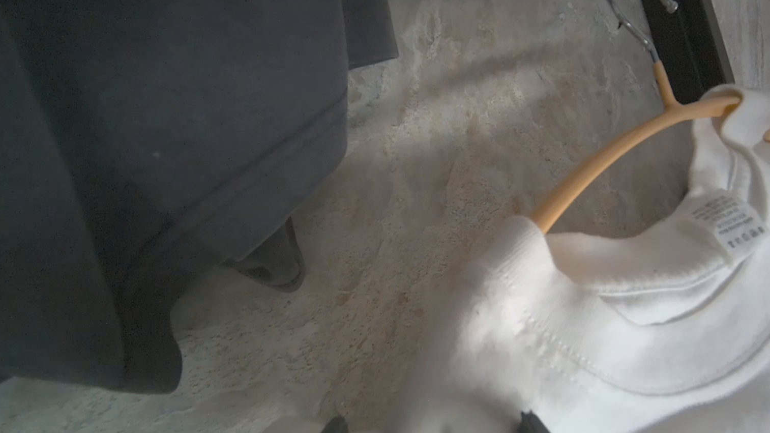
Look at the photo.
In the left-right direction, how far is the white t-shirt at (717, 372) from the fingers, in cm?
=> right 9.9cm
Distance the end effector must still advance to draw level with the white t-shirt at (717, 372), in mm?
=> 23mm
